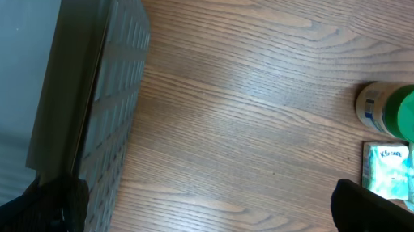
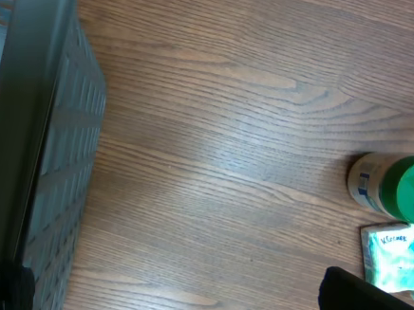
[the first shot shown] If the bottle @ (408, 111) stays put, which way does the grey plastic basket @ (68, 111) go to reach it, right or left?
right
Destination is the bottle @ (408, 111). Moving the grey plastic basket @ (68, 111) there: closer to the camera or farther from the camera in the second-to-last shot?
farther
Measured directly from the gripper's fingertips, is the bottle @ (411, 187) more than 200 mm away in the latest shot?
Yes
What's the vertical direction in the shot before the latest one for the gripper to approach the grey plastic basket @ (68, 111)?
up
